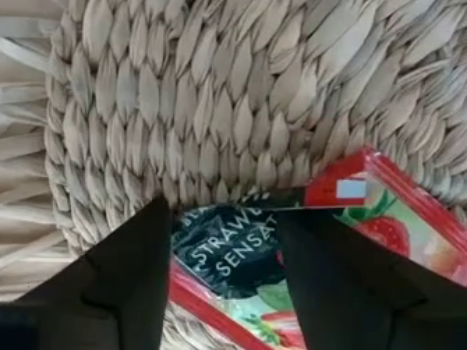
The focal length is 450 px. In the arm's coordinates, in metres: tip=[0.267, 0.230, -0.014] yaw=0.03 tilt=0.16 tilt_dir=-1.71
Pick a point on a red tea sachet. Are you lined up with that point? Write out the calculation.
Red tea sachet: pixel (409, 236)
Where the gripper would land: (230, 219)
Offset right in the image ≈ 0.034 m
Offset up in the image ≈ 0.009 m, after correcting for the viewing angle (in raw pixels, the point is below the landing spot)
Image right, in the arm's axes = (cos(yaw), sin(yaw)) = (cos(0.03), sin(0.03)) = (1.000, 0.030)
Image up, in the arm's axes = (-sin(yaw), cos(yaw)) = (-0.030, 1.000)
Move = offset right × image right + offset up × image up = 0.034 × (1.000, 0.030) + 0.009 × (-0.030, 1.000) = (0.034, 0.010) m
Target = tip + move = (0.267, 0.230) + (0.034, 0.010) = (0.301, 0.240) m
Length of the move = √(0.034² + 0.010²) = 0.035 m
Lined up (within 0.02 m)? 0.035 ≥ 0.02, so no
